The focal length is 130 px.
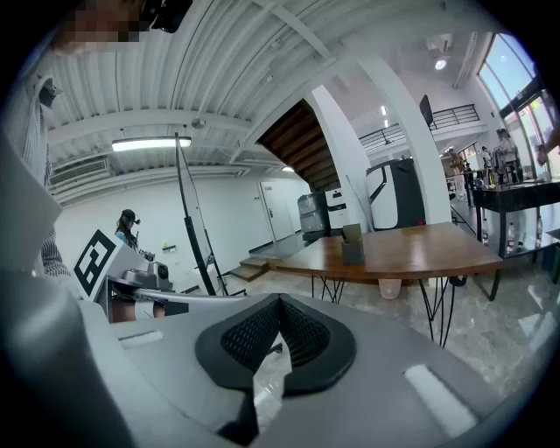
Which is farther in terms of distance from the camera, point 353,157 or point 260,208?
point 260,208

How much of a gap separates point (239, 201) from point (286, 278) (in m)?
2.309

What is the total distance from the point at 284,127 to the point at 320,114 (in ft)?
2.930

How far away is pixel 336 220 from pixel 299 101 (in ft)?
6.808

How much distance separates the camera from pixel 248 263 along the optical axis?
2811mm

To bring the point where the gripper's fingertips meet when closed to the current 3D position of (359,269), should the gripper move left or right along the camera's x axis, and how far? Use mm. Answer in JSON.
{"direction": "right", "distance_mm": 315}

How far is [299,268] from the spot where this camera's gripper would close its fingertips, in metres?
0.571

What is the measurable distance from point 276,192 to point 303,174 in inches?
47.08

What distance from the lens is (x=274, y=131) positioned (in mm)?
2151

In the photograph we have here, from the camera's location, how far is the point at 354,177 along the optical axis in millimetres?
1584

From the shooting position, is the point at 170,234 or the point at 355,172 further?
the point at 170,234

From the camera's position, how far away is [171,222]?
2.353 metres

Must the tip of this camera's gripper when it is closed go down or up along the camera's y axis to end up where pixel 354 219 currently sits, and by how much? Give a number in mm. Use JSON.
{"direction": "up", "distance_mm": 122}

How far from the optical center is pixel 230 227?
3140 mm

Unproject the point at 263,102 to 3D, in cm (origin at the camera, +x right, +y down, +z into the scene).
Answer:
(-26.1, -191.4, 162.7)

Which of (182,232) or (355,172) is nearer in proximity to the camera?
(355,172)

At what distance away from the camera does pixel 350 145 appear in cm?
187.3

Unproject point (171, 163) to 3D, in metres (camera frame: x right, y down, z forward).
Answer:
(-2.366, -1.338, 2.224)

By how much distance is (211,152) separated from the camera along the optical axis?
247.3 centimetres

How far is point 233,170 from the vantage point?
300.3cm

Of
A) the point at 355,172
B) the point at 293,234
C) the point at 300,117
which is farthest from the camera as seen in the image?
the point at 293,234

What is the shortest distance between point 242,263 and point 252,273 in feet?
2.198

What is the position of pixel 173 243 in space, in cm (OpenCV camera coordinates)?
(-223.4, 39.2, 231.6)

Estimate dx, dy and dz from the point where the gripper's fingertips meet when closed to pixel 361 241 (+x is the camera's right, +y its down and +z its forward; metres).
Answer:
(0.337, 0.016, 0.379)

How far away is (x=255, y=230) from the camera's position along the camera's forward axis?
11.682 ft

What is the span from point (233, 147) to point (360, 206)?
2.612 meters

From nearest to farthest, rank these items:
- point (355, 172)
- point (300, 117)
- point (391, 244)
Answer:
point (391, 244) → point (355, 172) → point (300, 117)
